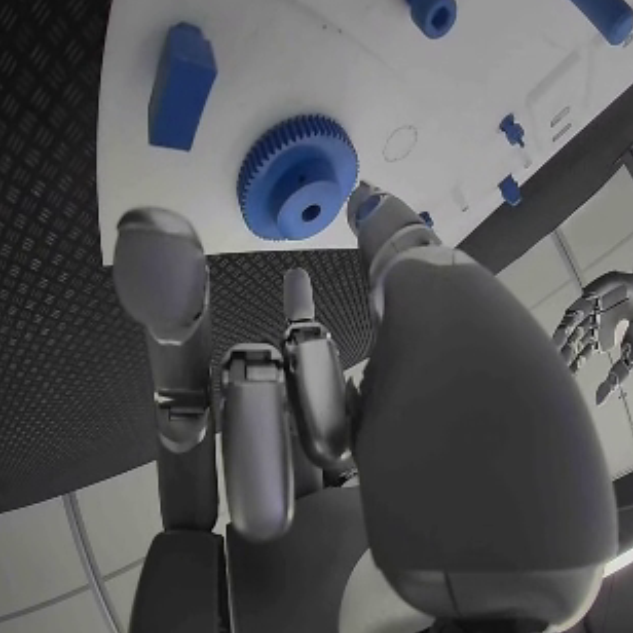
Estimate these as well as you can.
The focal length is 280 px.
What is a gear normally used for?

Transmitting rotation between machine parts

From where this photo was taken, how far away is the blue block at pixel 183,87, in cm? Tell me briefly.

Approximately 5.8 centimeters.

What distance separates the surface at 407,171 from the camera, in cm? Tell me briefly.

The depth is 17.7 centimeters.

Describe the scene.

A grey robotic hand reaches toward a white board holding several blue parts, including a gear and a rectangular block. The board rests on a dark textured surface. Another robotic hand is visible at the right, above a light tiled floor.

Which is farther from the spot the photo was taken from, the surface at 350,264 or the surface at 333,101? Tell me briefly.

The farther one is the surface at 350,264.

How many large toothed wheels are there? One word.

One

